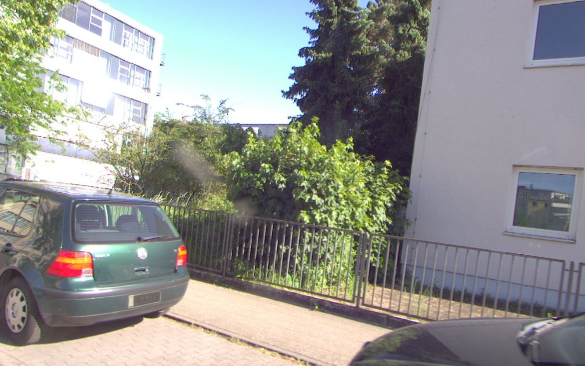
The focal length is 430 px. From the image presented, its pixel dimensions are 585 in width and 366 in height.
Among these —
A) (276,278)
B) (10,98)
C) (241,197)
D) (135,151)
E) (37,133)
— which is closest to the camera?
(276,278)

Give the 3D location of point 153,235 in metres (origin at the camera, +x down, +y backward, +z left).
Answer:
(0.54, -4.55, 1.47)

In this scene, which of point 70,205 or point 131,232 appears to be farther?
point 131,232

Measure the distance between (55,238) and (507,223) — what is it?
9172 mm

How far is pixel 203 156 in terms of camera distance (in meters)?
21.6

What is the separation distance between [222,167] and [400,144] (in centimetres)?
862

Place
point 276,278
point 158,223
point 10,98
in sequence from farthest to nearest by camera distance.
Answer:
point 10,98, point 276,278, point 158,223

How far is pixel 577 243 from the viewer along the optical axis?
893 cm

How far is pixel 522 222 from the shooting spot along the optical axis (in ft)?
38.9

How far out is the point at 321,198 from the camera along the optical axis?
7301mm

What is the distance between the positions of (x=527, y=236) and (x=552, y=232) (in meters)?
0.50

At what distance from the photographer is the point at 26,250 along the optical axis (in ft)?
12.9

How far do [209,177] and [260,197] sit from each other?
43.8ft

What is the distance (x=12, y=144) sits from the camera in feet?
107

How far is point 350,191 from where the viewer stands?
7.70 metres

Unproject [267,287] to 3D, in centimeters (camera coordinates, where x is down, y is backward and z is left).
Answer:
(163, -693, 40)

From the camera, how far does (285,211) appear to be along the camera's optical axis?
732 centimetres

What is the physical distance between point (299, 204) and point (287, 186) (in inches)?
15.6

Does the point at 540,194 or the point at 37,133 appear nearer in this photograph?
the point at 540,194

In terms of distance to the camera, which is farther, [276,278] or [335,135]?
[335,135]

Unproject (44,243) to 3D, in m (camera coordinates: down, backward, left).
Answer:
(0.53, -3.85, 2.22)

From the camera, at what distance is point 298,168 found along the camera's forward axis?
23.8ft

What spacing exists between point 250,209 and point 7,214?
13.1 ft
